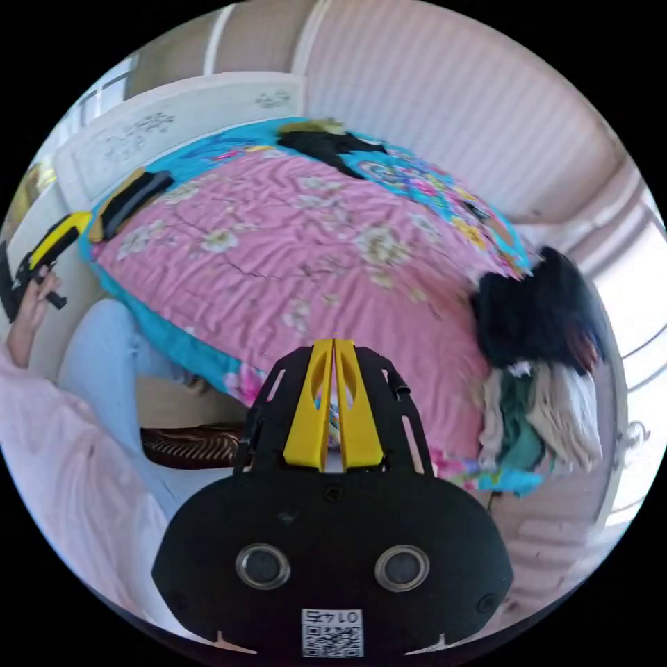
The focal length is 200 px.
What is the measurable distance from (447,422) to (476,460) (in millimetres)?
149

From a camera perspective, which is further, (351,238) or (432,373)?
(351,238)

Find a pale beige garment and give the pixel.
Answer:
(566,410)

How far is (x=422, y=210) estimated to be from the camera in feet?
2.145

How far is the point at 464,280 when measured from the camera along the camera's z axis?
53.2cm

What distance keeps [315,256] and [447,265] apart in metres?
0.423

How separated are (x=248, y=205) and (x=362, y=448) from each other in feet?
2.081

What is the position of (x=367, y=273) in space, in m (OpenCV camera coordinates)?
(0.085, -0.160, 0.448)

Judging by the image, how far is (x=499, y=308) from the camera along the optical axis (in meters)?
0.392

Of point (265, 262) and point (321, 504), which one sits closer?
point (321, 504)

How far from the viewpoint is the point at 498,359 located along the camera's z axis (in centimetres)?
40.2

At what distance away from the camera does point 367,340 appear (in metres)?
0.381

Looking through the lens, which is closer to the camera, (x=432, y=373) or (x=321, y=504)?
(x=321, y=504)

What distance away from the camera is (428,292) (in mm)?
468

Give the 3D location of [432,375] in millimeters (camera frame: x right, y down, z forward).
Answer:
(214, 73, 381)

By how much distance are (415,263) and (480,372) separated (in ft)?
1.124

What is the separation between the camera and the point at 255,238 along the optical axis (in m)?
0.413

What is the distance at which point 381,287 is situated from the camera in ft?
1.433
